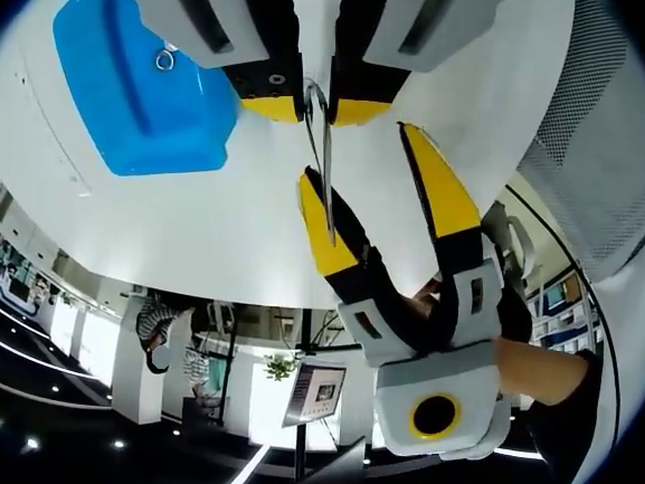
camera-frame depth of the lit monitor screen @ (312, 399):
0.657 m
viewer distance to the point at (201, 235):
0.319 m
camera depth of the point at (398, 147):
0.184 m
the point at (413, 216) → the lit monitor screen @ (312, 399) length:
0.692 m
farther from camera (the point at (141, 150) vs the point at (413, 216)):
The point at (413, 216)
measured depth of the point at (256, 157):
0.199 m
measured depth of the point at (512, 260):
0.892 m
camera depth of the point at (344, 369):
0.845 m
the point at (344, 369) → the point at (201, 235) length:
0.788 m
